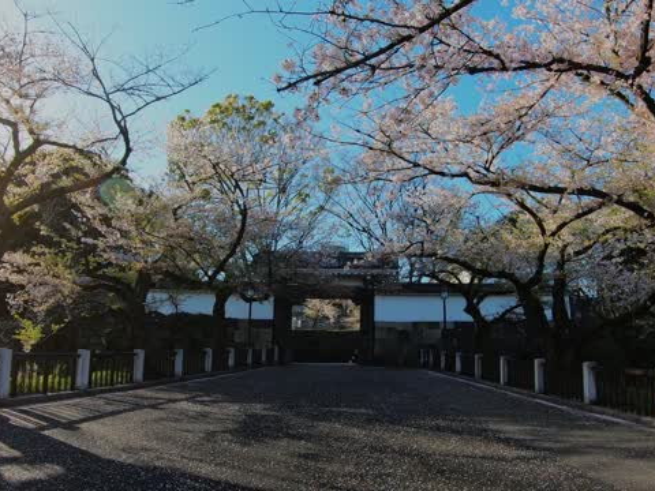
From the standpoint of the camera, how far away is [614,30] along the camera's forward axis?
1007 cm

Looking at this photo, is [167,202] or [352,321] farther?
[352,321]

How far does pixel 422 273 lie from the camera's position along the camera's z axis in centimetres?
3058

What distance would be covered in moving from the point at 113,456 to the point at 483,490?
3.97 meters

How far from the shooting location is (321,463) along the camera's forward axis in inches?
299

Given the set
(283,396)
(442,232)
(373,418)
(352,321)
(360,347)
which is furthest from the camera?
(352,321)

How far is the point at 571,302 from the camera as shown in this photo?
96.3 ft

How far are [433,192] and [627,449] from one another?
615 inches

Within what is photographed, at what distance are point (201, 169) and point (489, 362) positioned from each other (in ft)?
42.8

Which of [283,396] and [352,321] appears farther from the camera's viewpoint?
[352,321]

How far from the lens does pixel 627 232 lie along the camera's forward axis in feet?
56.2

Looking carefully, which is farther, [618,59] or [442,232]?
[442,232]

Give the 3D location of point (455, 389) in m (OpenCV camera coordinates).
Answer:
(3.88, 4.37, 21.51)

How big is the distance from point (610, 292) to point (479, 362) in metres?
5.55

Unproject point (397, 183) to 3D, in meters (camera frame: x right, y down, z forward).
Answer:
(1.70, -1.50, 17.19)

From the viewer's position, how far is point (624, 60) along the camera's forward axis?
9.98 metres

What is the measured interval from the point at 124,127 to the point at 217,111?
784 inches

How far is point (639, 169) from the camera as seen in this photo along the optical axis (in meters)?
14.1

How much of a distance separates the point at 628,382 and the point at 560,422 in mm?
2484

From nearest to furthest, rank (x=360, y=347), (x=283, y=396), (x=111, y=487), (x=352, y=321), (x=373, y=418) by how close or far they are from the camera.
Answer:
(x=111, y=487)
(x=373, y=418)
(x=283, y=396)
(x=360, y=347)
(x=352, y=321)

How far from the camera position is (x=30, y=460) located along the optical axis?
7499mm

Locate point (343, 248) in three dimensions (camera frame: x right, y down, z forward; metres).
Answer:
(0.93, 0.20, 41.83)

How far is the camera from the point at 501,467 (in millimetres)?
7509
